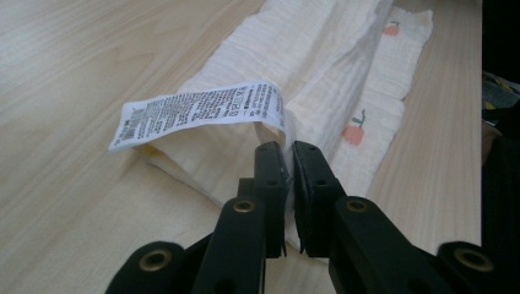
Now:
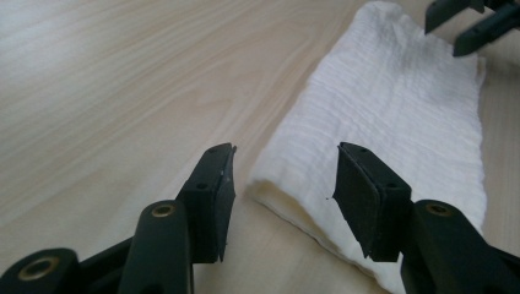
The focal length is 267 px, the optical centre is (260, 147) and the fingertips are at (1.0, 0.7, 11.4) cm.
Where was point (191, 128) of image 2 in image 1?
[112, 79]
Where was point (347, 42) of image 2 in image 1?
[270, 2]
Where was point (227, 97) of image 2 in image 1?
[150, 51]
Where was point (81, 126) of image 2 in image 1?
out of view
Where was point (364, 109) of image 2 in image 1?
[279, 67]
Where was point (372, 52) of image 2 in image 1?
[296, 10]
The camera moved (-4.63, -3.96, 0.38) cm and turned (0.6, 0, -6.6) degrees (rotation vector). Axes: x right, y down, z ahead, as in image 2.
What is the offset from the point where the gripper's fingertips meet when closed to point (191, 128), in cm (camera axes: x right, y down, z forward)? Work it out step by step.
Match in image 1: (112, 79)
Lens distortion: small
With the camera's turn undone = (112, 79) rotated by (-0.6, 0, 6.6) degrees = (121, 65)
Shift in x = 121 − 191 = -70 px
Pixels from centre = 121 − 260 = -139 px
Depth = (focal length × move right − pixels from centre × move ahead) ÷ shift = (267 × (-4.63) − (-139) × 0.38) ÷ (-70) = (-1236.21 − (-52.82)) ÷ (-70) = -1183.39 ÷ (-70) = 16.9 cm
Right of the camera = (x − centre x) × depth ÷ focal length = (191 − 260) × 16.9 ÷ 267 = -4.4 cm
Down from the camera = (y − centre y) × depth ÷ focal length = (128 − 147) × 16.9 ÷ 267 = -1.2 cm
Offset = (right, down, depth) − fingertips = (-4.4, -1.2, 16.9) − (1.0, 0.7, 11.4) = (-5.4, -1.9, 5.5) cm
Would closing now pinch that exact spot? no
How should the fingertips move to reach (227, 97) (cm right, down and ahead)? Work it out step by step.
Match in image 1: (150, 51)
Lens distortion: small
With the camera's turn undone = (150, 51) rotated by (-0.6, 0, 6.6) degrees = (162, 42)
Shift in x = 162 − 227 = -65 px
Pixels from centre = 162 − 260 = -98 px
Depth = (focal length × move right − pixels from centre × move ahead) ÷ shift = (267 × (-4.63) − (-98) × 0.38) ÷ (-65) = (-1236.21 − (-37.24)) ÷ (-65) = -1198.97 ÷ (-65) = 18.4 cm
Right of the camera = (x − centre x) × depth ÷ focal length = (227 − 260) × 18.4 ÷ 267 = -2.3 cm
Down from the camera = (y − centre y) × depth ÷ focal length = (97 − 147) × 18.4 ÷ 267 = -3.4 cm
Offset = (right, down, depth) − fingertips = (-2.3, -3.4, 18.4) − (1.0, 0.7, 11.4) = (-3.3, -4.1, 7.0) cm
Would closing now pinch that exact spot? no
